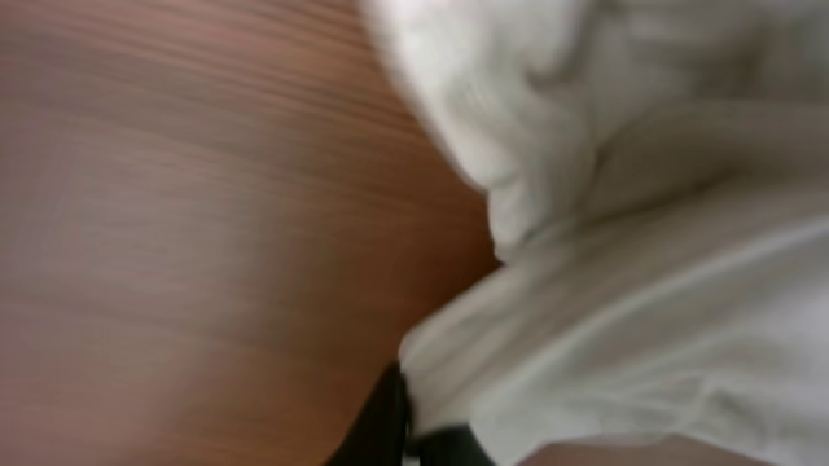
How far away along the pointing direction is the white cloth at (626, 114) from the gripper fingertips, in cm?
3.2

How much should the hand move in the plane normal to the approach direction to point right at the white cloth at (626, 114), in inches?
2.0 to the right, then 2.1 up

